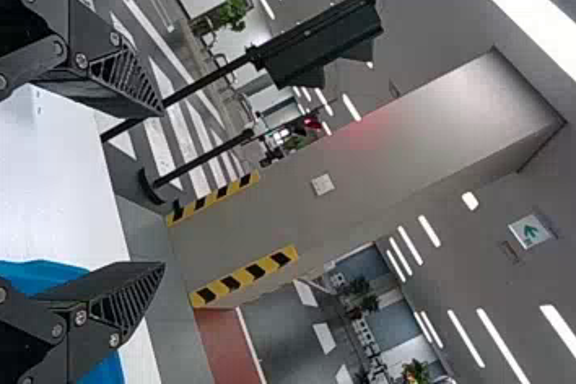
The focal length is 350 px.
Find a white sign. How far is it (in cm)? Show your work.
Position in the image: (531, 233)
Edge pixels: (524, 218), (536, 243)
Size in pixels = sqrt((536 - 524)^2 + (243 - 218)^2) = 28 px
True size: about 21.4 cm
Depth = focal length * true size / size in pixels = 350 * 21.4 / 28 = 267.5 cm
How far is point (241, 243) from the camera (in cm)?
244.7
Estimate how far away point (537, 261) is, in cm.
334.7
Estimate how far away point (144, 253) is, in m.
2.16
